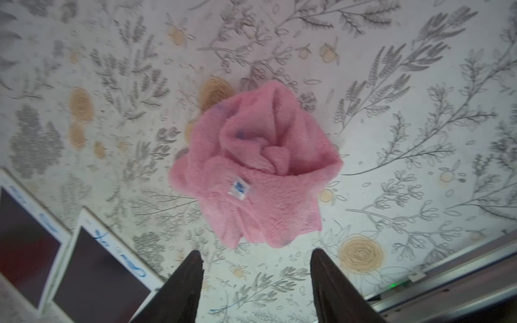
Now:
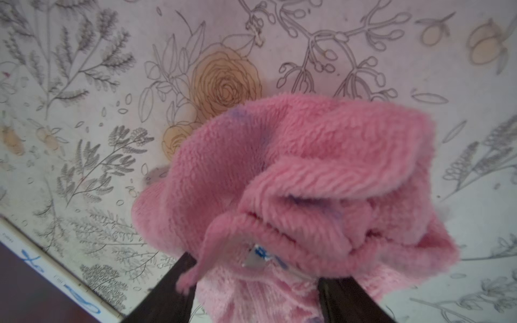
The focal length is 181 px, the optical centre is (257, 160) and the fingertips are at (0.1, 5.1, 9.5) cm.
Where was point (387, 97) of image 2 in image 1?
[293, 85]
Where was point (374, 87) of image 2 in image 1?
[285, 81]
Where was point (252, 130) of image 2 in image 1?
[226, 113]
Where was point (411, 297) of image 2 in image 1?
[346, 208]
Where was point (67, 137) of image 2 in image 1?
[132, 141]
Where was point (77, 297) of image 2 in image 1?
[129, 264]
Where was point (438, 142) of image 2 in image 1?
[323, 102]
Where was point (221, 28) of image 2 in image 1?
[210, 68]
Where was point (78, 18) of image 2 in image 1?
[142, 75]
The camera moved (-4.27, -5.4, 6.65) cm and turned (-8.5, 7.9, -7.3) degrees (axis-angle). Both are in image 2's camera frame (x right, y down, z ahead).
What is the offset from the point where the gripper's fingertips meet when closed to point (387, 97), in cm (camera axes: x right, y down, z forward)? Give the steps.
Match in image 1: (293, 85)
Lens distortion: small
With the camera's turn undone = (293, 85) rotated by (8.5, -7.9, 7.3) degrees = (281, 57)
Disparity in x = 281 − 387 = -106 px
Pixels from centre = 281 − 257 = 24 px
Depth = (focal length × move right − pixels from centre × move ahead) / disparity = (181 × (-4.27) − 24 × 6.65) / (-106) = (-772.87 − 159.6) / (-106) = -932.47 / (-106) = 8.8 cm
Right of the camera ≈ 6.4 cm
Down from the camera ≈ -2.9 cm
From the fingertips = (right, down, depth) − fingertips = (6.4, -2.9, 8.8) − (0.1, 5.1, 9.5) = (6.3, -8.0, -0.7) cm
Would closing now pinch that exact spot? no
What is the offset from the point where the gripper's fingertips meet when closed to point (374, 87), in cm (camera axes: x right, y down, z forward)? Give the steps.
Match in image 1: (285, 81)
Lens distortion: small
With the camera's turn undone = (285, 81) rotated by (8.5, -7.9, 7.3) degrees = (273, 51)
Disparity in x = 273 − 374 = -101 px
Pixels from centre = 273 − 257 = 16 px
Depth = (focal length × move right − pixels from centre × move ahead) / disparity = (181 × (-4.27) − 16 × 6.65) / (-101) = (-772.87 − 106.4) / (-101) = -879.27 / (-101) = 8.7 cm
Right of the camera ≈ 5.6 cm
Down from the camera ≈ -3.3 cm
From the fingertips = (right, down, depth) − fingertips = (5.6, -3.3, 8.7) − (0.1, 5.1, 9.5) = (5.5, -8.4, -0.8) cm
Would closing now pinch that exact spot? no
